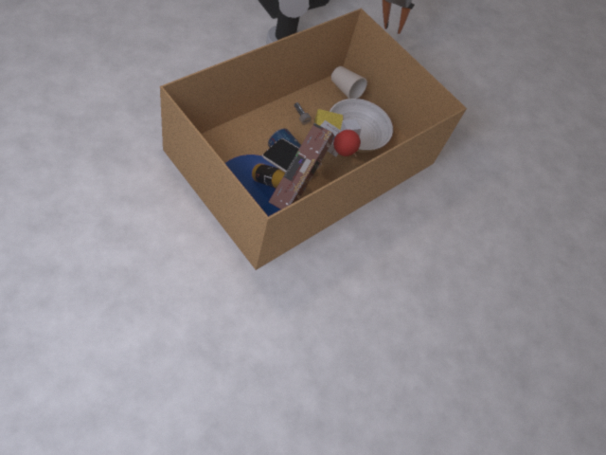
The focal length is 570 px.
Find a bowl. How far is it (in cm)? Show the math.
Location: (368, 120)
Edges: (348, 98), (381, 146)
Size in the image = √((381 − 348)² + (146 − 98)²) = 58 px
Real size ≈ 16.2 cm
Depth = focal length × real size ÷ size in the image = 570 × 16.2 ÷ 58 = 159.2 cm
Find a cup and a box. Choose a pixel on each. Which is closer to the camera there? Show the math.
Cup: at (348, 82), depth ≈ 152.9 cm
Box: at (302, 167), depth ≈ 122.6 cm
Comparison: 122.6 < 152.9
Closer to the camera: box
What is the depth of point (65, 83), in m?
1.473
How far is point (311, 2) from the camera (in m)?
1.803
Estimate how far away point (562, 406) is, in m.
1.254
